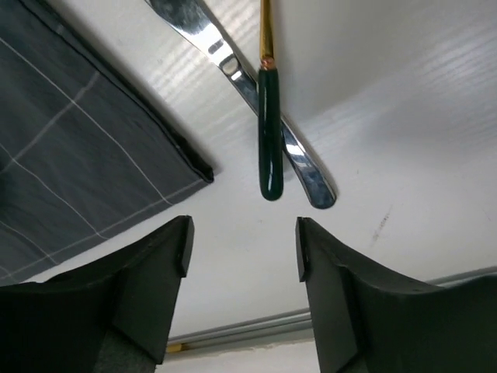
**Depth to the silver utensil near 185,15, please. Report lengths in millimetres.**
Approximately 152 mm.

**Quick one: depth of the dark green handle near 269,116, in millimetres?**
About 166 mm.

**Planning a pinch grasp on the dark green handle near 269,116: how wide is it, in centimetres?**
Something like 1.3 cm.

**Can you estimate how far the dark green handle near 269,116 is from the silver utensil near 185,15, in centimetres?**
Roughly 6.6 cm in a straight line.

